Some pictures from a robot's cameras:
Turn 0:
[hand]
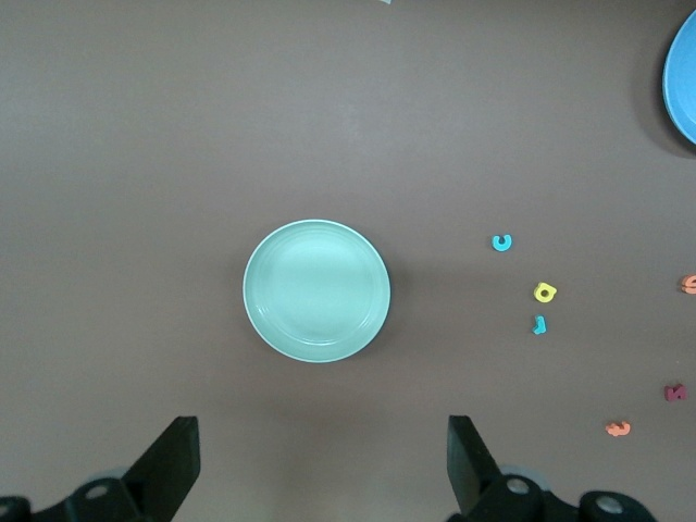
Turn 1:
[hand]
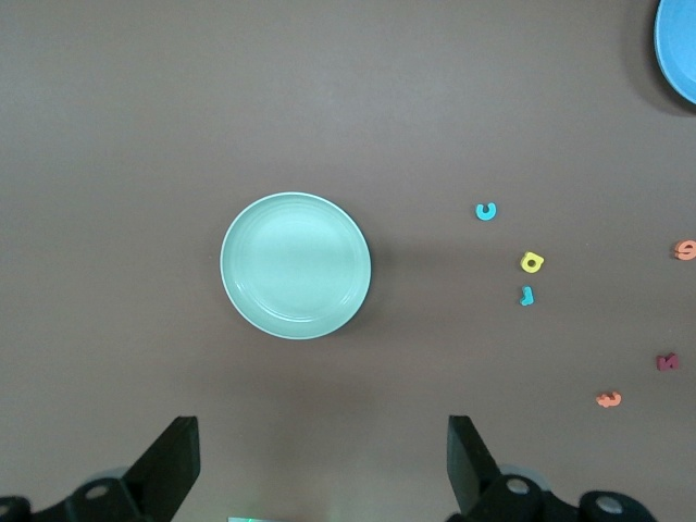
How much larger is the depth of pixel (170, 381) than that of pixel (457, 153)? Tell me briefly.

Close to 9.7 centimetres.

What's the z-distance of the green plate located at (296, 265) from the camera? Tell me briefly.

The camera is 57.0 centimetres from the green plate located at (296, 265).

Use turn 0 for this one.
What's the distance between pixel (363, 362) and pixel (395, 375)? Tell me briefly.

I'd say 5.0 centimetres.

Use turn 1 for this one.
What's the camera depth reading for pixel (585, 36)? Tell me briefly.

48.9 centimetres from the camera.

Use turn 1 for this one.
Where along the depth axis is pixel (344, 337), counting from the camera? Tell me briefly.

That's 59.6 centimetres.

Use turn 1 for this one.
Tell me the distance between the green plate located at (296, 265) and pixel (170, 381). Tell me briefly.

About 26.7 centimetres apart.

